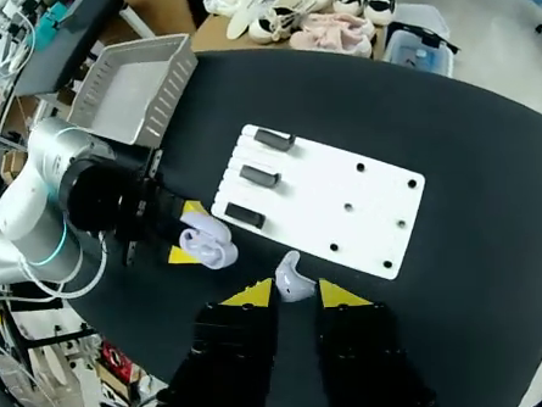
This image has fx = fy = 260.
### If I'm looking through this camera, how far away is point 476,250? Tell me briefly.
The z-distance from the camera to point 476,250 is 0.293 meters.

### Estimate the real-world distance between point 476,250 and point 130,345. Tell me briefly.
The 3D distance between point 476,250 and point 130,345 comes to 0.674 meters.

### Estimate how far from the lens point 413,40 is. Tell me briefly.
Relative to the camera, point 413,40 sits at a depth of 0.889 meters.

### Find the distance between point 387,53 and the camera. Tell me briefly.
In this image, the depth of point 387,53 is roughly 0.933 meters.

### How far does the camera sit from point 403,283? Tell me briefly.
The camera is separated from point 403,283 by 0.322 meters.

